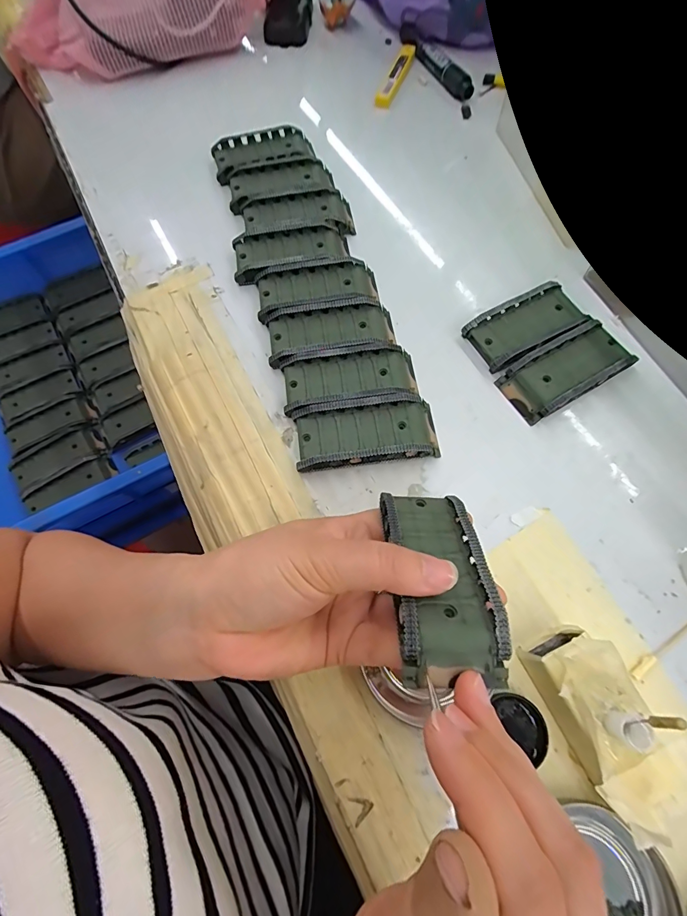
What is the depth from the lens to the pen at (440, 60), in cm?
44.3
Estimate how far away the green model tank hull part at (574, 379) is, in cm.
29.3
